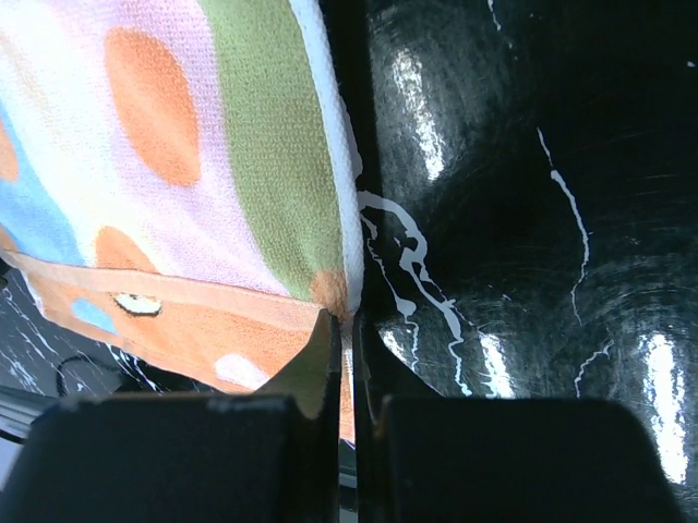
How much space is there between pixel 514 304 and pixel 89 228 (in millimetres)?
183

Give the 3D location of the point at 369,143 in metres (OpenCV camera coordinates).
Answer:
(0.004, -0.033, 0.115)

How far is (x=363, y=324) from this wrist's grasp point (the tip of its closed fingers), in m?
0.02

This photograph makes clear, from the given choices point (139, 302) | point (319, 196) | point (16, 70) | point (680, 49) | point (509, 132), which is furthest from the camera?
point (139, 302)

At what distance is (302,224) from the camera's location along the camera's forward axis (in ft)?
0.43

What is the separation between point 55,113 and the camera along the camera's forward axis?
0.522ft

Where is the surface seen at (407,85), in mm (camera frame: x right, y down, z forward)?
(13, -43, 102)

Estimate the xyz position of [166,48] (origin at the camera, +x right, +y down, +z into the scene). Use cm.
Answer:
(-5.3, -6.1, 11.9)

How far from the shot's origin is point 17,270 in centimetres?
28.2

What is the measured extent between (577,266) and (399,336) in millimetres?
63

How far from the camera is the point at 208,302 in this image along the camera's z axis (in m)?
0.18

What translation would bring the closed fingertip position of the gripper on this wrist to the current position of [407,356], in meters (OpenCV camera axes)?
(0.021, 0.013, 0.004)

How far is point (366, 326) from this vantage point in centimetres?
12.6

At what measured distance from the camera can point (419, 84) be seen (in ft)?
0.33

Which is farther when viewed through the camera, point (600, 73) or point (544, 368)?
point (544, 368)

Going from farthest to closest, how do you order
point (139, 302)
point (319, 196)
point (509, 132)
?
point (139, 302) > point (319, 196) > point (509, 132)

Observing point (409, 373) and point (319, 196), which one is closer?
point (409, 373)

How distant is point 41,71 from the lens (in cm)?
15.0

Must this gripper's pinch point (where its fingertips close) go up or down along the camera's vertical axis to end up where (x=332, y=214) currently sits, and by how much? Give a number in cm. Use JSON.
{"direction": "up", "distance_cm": 3.4}

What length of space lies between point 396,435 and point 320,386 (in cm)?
5.2

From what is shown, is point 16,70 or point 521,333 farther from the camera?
point 16,70

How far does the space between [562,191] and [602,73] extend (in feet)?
0.08

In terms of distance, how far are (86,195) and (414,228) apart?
14.3 centimetres

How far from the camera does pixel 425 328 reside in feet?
0.47

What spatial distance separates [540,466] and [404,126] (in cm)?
9.2

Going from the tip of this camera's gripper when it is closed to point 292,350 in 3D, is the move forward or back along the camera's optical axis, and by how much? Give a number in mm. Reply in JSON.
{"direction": "forward", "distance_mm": 26}

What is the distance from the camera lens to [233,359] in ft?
0.66
